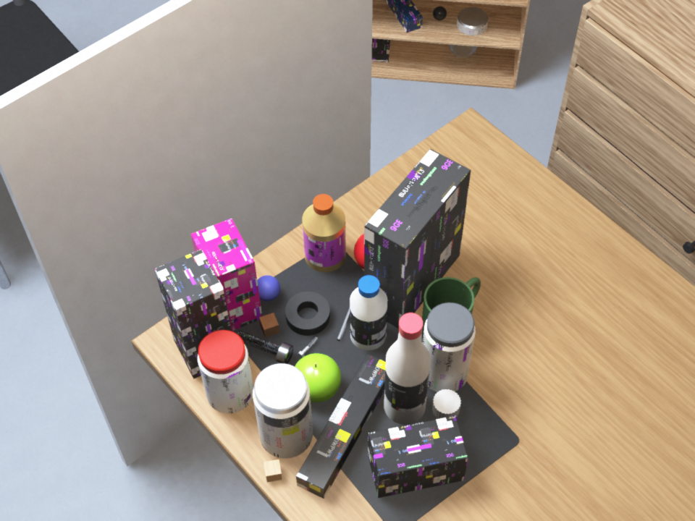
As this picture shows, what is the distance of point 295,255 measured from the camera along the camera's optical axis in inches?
69.09

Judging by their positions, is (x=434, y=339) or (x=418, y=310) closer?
(x=434, y=339)

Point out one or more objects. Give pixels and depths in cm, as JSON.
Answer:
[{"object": "cap", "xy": [446, 404], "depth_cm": 157.6}]

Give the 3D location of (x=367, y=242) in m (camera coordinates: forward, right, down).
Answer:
(1.545, 0.028, -0.026)

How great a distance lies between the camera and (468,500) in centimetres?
152.2

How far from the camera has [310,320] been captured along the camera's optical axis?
1663mm

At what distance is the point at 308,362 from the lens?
1.57m

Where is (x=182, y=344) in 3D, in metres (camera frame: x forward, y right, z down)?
(1.578, -0.235, 0.119)

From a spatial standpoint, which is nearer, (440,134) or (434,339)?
(434,339)

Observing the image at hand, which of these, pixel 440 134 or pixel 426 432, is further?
pixel 440 134

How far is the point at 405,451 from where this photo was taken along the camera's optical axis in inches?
58.27

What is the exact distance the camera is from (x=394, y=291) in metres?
1.60

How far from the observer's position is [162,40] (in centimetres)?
170.3

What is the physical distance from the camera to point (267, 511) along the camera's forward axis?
8.110 feet

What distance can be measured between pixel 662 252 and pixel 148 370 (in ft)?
3.91

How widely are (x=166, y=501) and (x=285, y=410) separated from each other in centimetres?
115.3

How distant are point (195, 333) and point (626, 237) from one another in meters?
0.71

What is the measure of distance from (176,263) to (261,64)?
52.9cm
